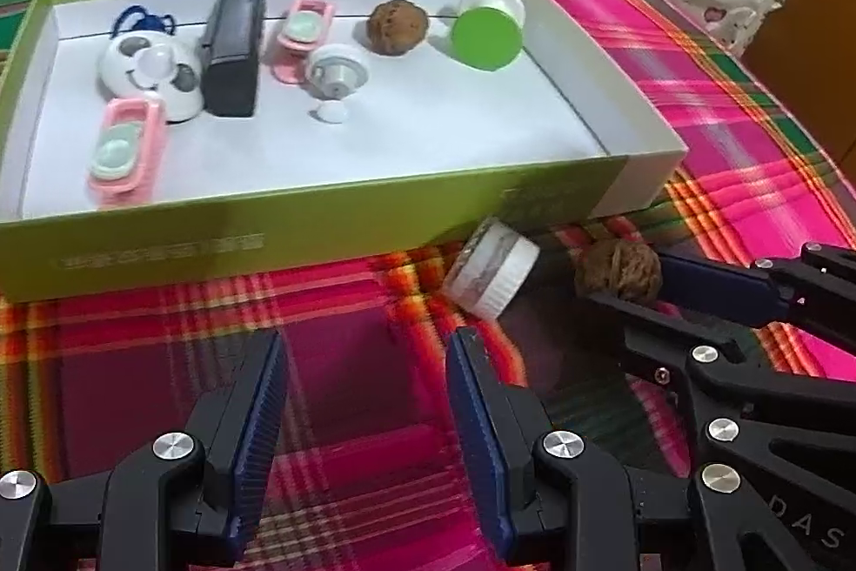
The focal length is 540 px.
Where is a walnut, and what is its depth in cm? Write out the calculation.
Location: (397, 24)
Edges: (367, 26), (427, 26)
Size in the image = 427 - 367 = 60 px
Actual size ≈ 2.7 cm
Distance = focal length · actual size / size in the image = 540 · 2.7 / 60 = 24.3 cm
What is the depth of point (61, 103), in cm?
18.7
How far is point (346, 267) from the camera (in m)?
0.162
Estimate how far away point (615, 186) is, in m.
0.177
